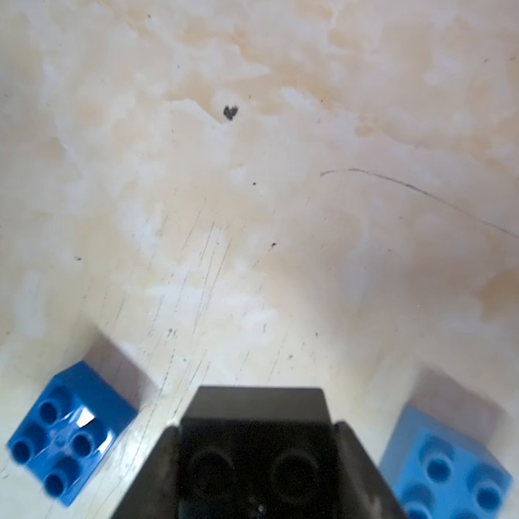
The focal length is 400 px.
Question: Let's figure out how wide the blue brick at (80, 416) is. Round it.
Answer: Close to 0.03 m.

Question: What depth would a depth sensor at the camera report for the blue brick at (80, 416)? Round it.
Answer: 0.14 m or so.

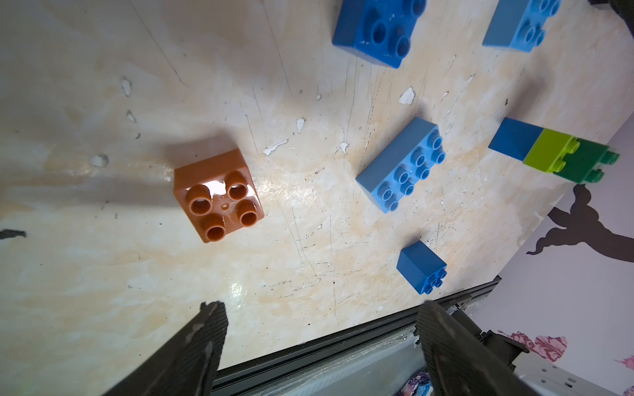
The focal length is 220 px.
Question: What depth would a depth sensor at the camera report for the brown square studded brick at (214, 188)? Round it.
Answer: 0.10 m or so.

